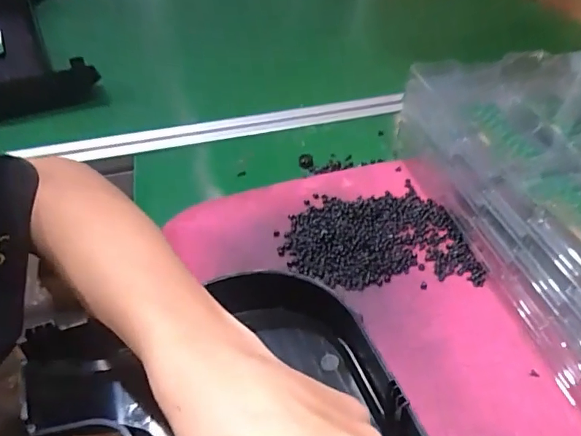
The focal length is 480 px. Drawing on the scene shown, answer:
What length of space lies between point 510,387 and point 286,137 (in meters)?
0.349

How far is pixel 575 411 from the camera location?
0.922 feet

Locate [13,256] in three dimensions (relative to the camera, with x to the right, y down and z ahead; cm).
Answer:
(-17.4, 2.5, 33.7)

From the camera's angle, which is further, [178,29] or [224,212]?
[178,29]

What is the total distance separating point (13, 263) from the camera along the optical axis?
0.337m

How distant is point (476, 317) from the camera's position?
0.339m

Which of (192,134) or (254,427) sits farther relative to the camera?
(192,134)

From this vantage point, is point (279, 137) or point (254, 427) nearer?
point (254, 427)

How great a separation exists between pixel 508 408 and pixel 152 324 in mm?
218

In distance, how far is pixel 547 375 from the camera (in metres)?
0.299

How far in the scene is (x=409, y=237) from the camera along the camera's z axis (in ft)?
1.309

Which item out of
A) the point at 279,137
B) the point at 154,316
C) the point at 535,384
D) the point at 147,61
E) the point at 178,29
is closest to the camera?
the point at 154,316

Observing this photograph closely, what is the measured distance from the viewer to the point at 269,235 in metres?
0.412

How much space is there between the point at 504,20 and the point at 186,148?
38.34 inches

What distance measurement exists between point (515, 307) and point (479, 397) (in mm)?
77

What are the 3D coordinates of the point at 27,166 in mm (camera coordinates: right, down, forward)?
(-169, -34, 345)

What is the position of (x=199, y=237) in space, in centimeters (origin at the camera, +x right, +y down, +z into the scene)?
(-7.4, 1.7, 42.2)

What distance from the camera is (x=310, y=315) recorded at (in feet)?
1.067

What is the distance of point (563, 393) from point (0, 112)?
66.1 cm

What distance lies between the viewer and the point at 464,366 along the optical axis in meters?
0.311

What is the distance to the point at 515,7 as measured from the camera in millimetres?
1128

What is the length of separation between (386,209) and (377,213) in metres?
0.010

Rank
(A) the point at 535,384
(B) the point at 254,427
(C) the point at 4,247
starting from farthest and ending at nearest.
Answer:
(C) the point at 4,247 > (A) the point at 535,384 > (B) the point at 254,427
